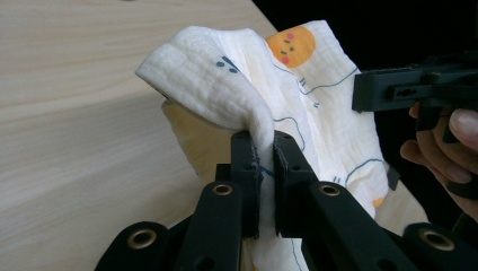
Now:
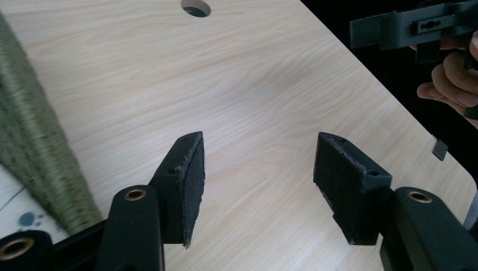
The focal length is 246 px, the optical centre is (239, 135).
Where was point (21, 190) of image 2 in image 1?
out of view
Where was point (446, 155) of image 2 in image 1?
[398, 184]
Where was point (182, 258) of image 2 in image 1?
out of view
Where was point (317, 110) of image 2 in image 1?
hidden
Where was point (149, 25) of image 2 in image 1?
out of view
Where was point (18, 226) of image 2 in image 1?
out of view
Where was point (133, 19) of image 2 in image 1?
out of view
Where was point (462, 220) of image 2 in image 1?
hidden
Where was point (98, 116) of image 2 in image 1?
out of view
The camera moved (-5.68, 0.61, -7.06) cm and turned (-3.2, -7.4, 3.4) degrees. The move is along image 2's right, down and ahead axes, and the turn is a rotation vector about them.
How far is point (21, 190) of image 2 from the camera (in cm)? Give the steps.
Same point in image 1: out of view, so can't triangulate
Depth ~ 19.4 cm
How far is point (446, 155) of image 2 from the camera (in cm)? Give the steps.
Same point in image 1: (398, 184)
Lens distortion: small
Corrected for the turn = (398, 184) rotated by (3.2, 7.4, -3.4) degrees = (448, 163)
Parallax in y = 163 - 155 = 8 px, too small to triangulate
Depth ~ 43.1 cm
